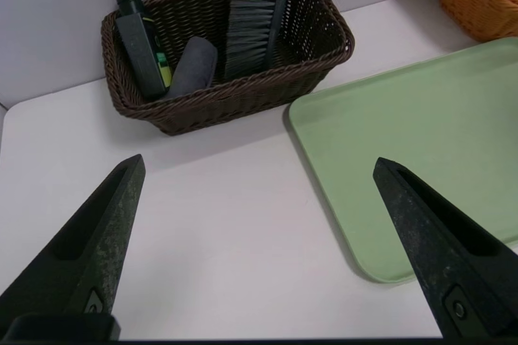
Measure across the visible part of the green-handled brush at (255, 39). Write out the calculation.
Physical size ≈ 6.8 cm
Edge pixels: (227, 37), (275, 42)
Size in the image = √((275 − 227)² + (42 − 37)²) = 48 px
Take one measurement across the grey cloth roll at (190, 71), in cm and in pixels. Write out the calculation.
Physical size ≈ 5.1 cm
Edge pixels: (177, 65), (211, 80)
Size in the image = √((211 − 177)² + (80 − 65)²) = 37 px
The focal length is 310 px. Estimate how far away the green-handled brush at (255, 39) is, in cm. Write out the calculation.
Depth = focal length × physical size ÷ size in the image = 310 × 6.8 ÷ 48 = 43.9 cm
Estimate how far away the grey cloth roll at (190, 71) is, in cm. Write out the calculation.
Depth = focal length × physical size ÷ size in the image = 310 × 5.1 ÷ 37 = 42.7 cm
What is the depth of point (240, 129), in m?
0.446
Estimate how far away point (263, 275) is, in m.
0.347
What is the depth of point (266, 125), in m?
0.444
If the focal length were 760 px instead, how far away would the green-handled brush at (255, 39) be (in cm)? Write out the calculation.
Depth = focal length × physical size ÷ size in the image = 760 × 6.8 ÷ 48 = 107.7 cm
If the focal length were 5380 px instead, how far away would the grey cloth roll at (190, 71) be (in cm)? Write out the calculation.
Depth = focal length × physical size ÷ size in the image = 5380 × 5.1 ÷ 37 = 741.6 cm
